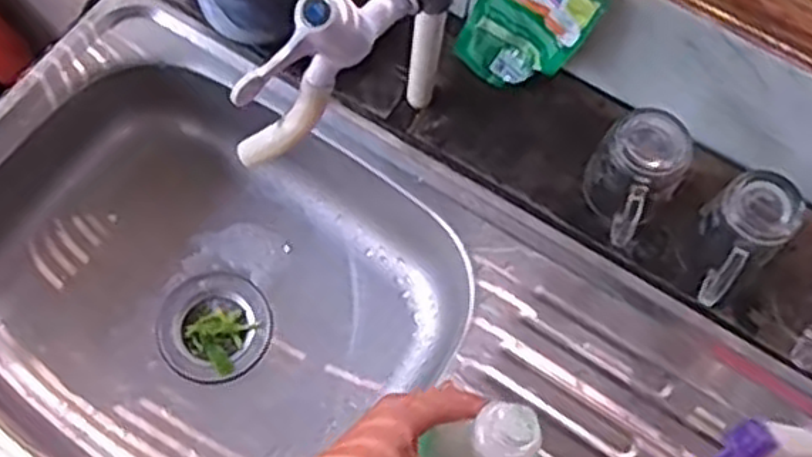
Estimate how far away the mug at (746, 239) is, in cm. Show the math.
Edge pixels: (787, 179), (686, 294)
Real size ~ 12.0 cm
Size in pixels = sqrt((787 - 686)**2 + (294 - 179)**2) = 153 px
Focal length ~ 870 px
Distance = focal length * real size / size in pixels = 870 * 12.0 / 153 = 68.2 cm
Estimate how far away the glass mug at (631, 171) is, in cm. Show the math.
Edge pixels: (675, 116), (597, 220)
Real size ~ 10.3 cm
Size in pixels = sqrt((675 - 597)**2 + (220 - 116)**2) = 130 px
Distance = focal length * real size / size in pixels = 870 * 10.3 / 130 = 68.9 cm
